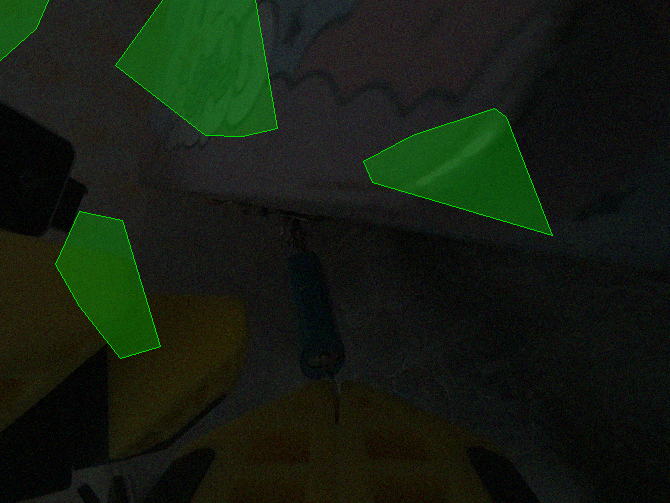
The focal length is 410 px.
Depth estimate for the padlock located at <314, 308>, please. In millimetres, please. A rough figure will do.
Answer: 94 mm
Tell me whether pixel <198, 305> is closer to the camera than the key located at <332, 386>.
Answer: nope
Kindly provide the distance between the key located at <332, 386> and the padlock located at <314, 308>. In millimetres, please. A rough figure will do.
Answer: 17 mm
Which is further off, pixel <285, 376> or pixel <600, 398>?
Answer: pixel <285, 376>
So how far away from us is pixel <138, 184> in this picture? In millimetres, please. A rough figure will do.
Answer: 649 mm
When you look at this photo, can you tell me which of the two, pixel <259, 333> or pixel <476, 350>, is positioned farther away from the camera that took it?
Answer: pixel <259, 333>
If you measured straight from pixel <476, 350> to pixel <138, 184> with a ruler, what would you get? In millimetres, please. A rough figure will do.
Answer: 660 mm
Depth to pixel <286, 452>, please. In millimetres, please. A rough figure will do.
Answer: 73 mm
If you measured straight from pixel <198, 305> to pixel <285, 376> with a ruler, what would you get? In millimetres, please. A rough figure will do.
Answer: 76 mm
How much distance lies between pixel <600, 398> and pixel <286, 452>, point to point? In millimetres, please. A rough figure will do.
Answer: 64 mm
